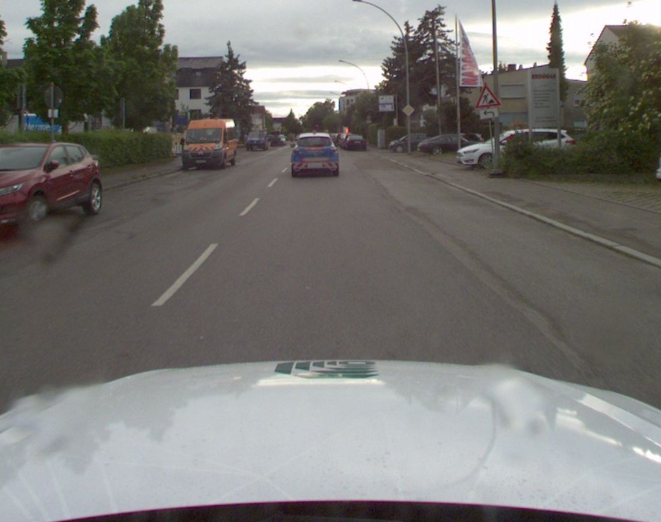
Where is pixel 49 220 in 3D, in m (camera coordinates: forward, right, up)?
(10.85, -4.96, 0.72)

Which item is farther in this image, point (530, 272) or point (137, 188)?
point (137, 188)

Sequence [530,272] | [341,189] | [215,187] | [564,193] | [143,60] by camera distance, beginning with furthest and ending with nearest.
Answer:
[143,60], [215,187], [341,189], [564,193], [530,272]

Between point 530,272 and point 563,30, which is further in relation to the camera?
point 563,30

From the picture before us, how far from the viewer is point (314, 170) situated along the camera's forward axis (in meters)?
21.0

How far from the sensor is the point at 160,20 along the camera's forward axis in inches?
1280

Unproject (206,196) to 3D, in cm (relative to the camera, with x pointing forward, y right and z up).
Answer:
(1594, -322, 165)

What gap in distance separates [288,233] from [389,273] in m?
3.03

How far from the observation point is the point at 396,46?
190 feet

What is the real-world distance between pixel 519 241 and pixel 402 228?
6.21 ft

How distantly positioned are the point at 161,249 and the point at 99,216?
4.75 meters

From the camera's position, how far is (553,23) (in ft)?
162

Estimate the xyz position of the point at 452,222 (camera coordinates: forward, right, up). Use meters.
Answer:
(10.56, 2.07, 0.68)

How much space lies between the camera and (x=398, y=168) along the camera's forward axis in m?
25.3

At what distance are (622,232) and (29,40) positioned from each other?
21.6 m

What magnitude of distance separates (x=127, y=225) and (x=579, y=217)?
311 inches

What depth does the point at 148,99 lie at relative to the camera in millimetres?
31273

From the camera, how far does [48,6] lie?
73.3 feet

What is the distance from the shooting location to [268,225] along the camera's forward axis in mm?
10357

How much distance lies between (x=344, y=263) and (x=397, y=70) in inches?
2139

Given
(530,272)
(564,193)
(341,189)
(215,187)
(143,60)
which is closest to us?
(530,272)

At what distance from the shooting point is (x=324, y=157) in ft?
68.2

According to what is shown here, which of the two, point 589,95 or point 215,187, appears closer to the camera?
point 215,187
